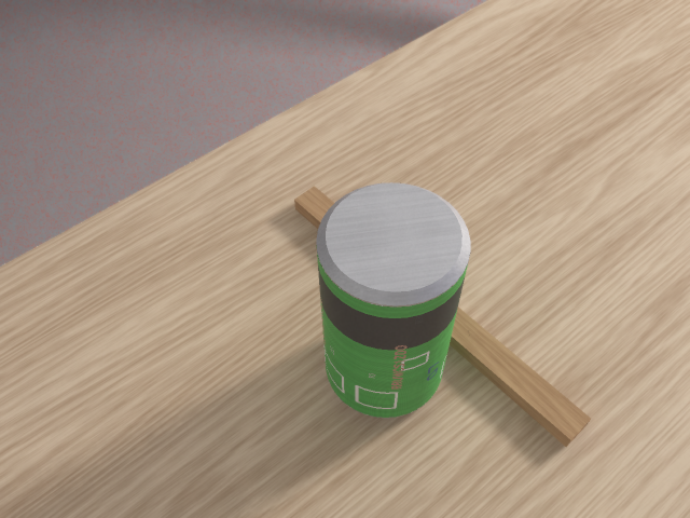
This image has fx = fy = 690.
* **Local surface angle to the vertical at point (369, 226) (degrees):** 90 deg
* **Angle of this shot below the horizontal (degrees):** 54 deg
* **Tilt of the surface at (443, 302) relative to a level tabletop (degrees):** 90 deg
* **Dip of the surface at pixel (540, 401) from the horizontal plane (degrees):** 0 deg
